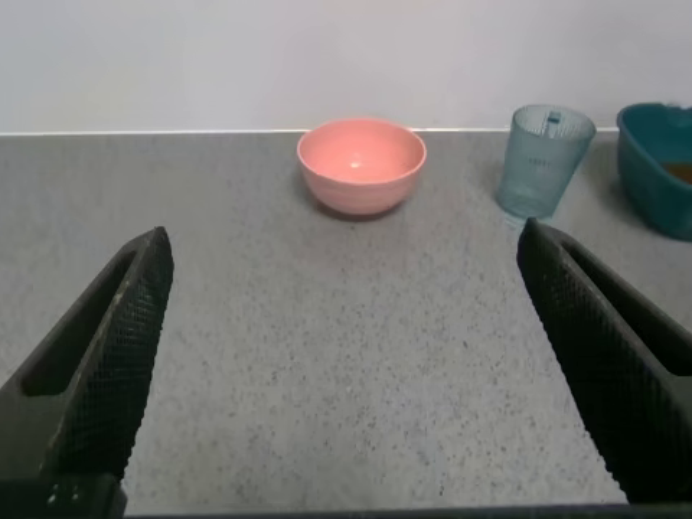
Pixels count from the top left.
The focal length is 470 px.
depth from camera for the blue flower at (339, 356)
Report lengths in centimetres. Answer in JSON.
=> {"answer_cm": null}
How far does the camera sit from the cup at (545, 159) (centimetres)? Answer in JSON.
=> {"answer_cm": 51.7}
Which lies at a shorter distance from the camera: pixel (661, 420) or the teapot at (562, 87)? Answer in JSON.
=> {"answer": null}
